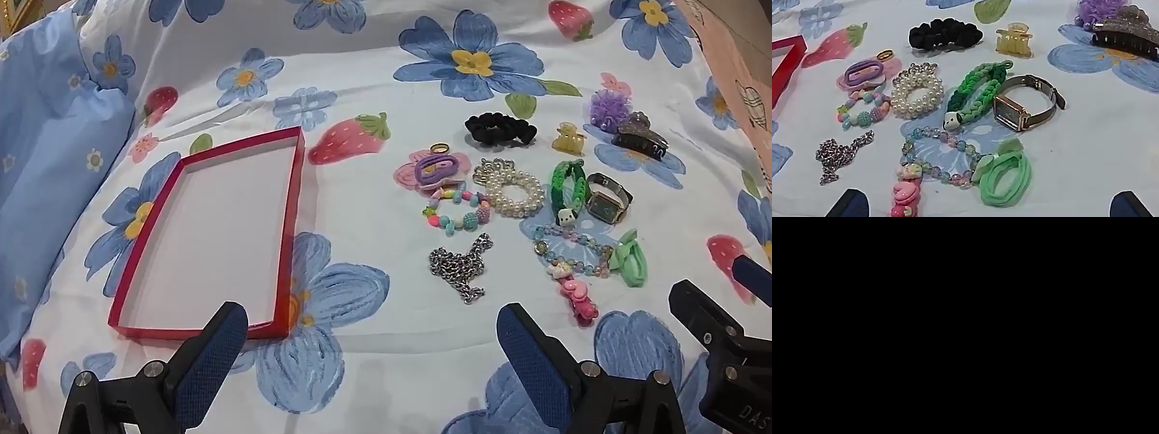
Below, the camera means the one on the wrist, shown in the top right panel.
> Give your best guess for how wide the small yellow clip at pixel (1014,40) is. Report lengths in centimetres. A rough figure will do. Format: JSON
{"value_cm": 4}
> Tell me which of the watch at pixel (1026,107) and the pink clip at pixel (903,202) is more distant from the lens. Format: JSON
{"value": "watch"}
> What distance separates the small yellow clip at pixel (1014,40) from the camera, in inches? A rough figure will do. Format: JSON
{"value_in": 13}
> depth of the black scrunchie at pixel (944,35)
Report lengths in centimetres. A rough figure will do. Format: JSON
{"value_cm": 34}
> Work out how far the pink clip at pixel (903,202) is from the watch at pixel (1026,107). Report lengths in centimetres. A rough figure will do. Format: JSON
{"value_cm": 14}
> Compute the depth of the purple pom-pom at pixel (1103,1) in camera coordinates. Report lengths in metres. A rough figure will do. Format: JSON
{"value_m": 0.35}
